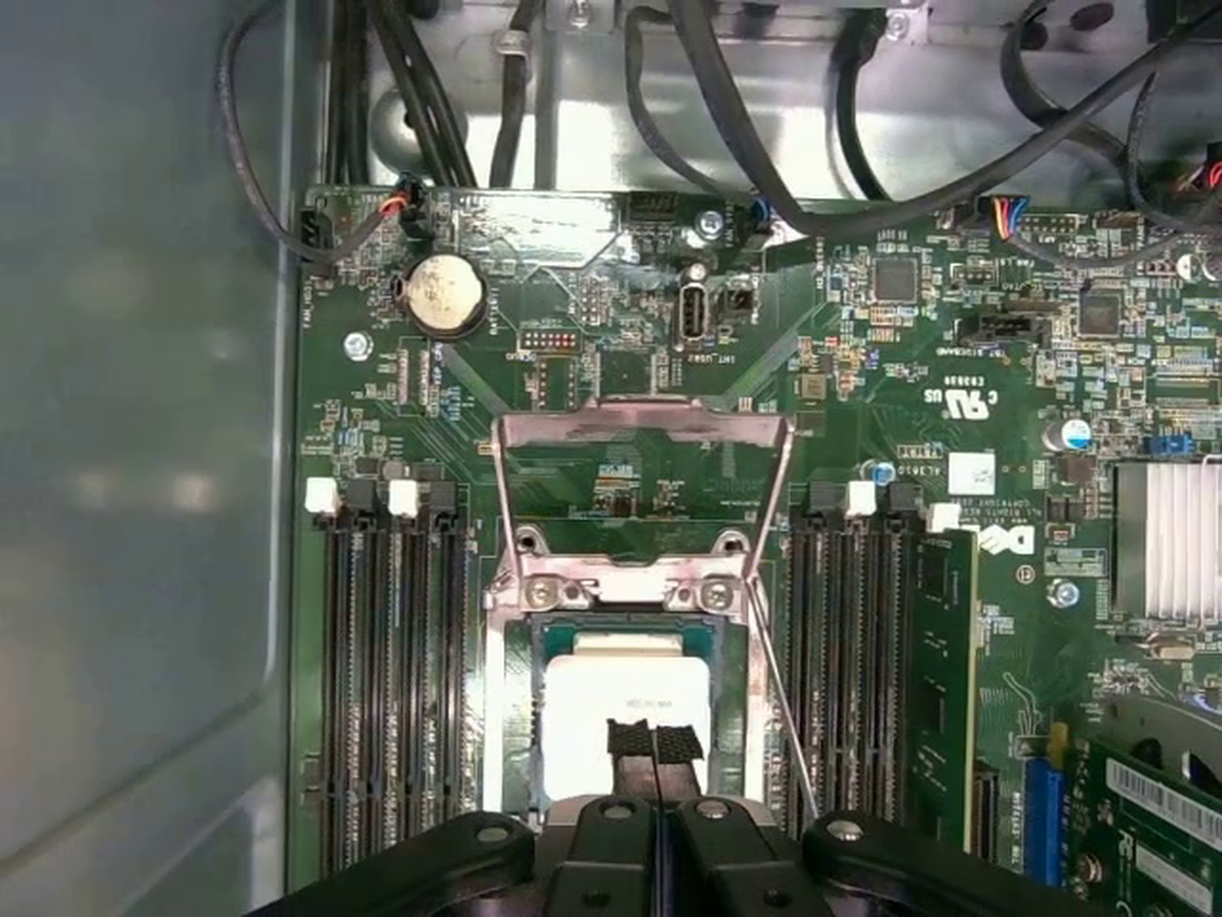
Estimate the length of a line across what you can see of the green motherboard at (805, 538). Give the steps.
True size ~ 22.8 cm
Endpoints: (296, 538), (1116, 538)
Size in pixels = 1116 - 296 = 820 px
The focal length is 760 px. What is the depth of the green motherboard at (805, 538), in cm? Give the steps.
Distance from the camera = focal length * true size / size in pixels = 760 * 22.8 / 820 = 21.1 cm
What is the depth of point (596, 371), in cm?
20.8
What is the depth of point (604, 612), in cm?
20.2
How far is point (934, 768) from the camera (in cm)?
19.1
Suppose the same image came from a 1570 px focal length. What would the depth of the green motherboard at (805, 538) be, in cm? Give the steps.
Distance from the camera = focal length * true size / size in pixels = 1570 * 22.8 / 820 = 43.7 cm
